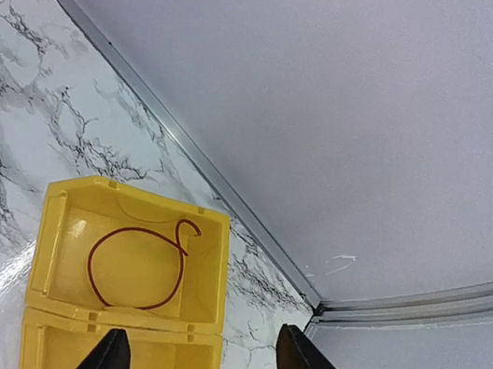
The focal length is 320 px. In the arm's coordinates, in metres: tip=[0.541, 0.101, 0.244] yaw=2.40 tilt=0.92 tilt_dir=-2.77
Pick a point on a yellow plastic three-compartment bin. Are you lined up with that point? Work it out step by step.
Yellow plastic three-compartment bin: at (175, 337)
Going straight down, the gripper lands at: (96, 310)
Error right in the image ≈ 0.068 m
Error up in the image ≈ -0.023 m
Image right, in the arm's axes = (cos(yaw), sin(yaw)) = (cos(2.40), sin(2.40)) = (-0.737, 0.675)
Image up, in the arm's axes = (-sin(yaw), cos(yaw)) = (-0.675, -0.737)
Move = error right × image right + error up × image up = 0.068 × (-0.737, 0.675) + (-0.023) × (-0.675, -0.737) = (-0.035, 0.063) m
New position = tip + move = (0.541, 0.101) + (-0.035, 0.063) = (0.506, 0.164) m
Distance to move = √((-0.035)² + 0.063²) = 0.072 m
Lined up (within 0.02 m)? 0.072 ≥ 0.02, so no
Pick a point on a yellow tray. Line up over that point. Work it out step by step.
Yellow tray: at (135, 267)
Going straight down, the gripper lands at: (96, 310)
Error right in the image ≈ 0.058 m
Error up in the image ≈ 0.043 m
Image right, in the arm's axes = (cos(yaw), sin(yaw)) = (cos(2.40), sin(2.40)) = (-0.737, 0.675)
Image up, in the arm's axes = (-sin(yaw), cos(yaw)) = (-0.675, -0.737)
Move = error right × image right + error up × image up = 0.058 × (-0.737, 0.675) + 0.043 × (-0.675, -0.737) = (-0.072, 0.007) m
New position = tip + move = (0.541, 0.101) + (-0.072, 0.007) = (0.469, 0.108) m
Distance to move = √((-0.072)² + 0.007²) = 0.072 m
Already lined up (within 0.02 m)? 0.072 ≥ 0.02, so no
